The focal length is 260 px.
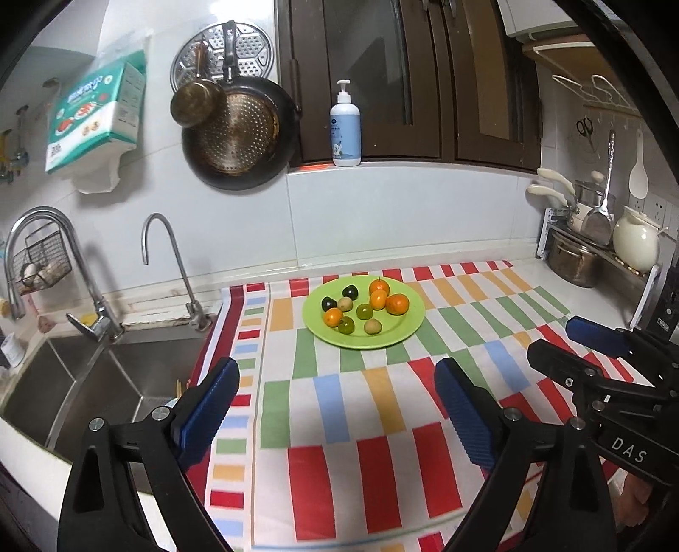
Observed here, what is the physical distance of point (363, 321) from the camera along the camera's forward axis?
45.3 cm

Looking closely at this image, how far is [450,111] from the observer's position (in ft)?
1.59

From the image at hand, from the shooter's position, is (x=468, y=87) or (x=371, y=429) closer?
(x=371, y=429)

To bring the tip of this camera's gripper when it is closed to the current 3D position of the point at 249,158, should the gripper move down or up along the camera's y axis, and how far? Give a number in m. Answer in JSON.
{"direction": "up", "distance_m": 0.263}

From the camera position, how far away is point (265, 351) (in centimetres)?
40.6

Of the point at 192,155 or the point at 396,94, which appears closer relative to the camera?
the point at 192,155

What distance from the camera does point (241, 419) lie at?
292 millimetres

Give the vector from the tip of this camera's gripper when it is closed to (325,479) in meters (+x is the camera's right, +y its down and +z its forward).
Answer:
(-0.012, 0.168, 0.092)

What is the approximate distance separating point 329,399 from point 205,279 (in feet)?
1.31

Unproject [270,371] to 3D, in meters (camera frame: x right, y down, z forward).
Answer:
(-0.099, 0.124, 0.367)

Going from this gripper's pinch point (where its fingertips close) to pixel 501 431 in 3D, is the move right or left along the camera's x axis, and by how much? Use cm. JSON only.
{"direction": "right", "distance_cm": 5.2}

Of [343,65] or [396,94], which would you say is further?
[396,94]

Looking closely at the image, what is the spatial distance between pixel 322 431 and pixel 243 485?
117 millimetres

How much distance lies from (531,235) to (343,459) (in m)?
0.78

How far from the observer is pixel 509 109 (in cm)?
48.9

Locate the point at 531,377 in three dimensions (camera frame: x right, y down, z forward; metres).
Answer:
(0.297, 0.135, 0.297)

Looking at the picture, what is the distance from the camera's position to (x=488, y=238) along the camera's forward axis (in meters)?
0.60

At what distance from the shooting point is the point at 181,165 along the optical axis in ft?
1.35

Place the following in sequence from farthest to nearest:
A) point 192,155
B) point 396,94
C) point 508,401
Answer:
point 396,94 > point 192,155 > point 508,401

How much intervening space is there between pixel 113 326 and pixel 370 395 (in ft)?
1.99

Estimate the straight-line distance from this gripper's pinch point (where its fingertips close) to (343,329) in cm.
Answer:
28.9

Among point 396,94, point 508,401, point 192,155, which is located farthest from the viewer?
point 396,94

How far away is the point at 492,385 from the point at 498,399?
1.03 inches

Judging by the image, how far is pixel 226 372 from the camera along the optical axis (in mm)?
98

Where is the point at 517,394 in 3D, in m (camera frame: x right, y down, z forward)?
(0.255, 0.149, 0.279)

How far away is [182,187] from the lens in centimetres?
43.4

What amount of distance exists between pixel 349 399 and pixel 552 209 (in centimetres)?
74.7
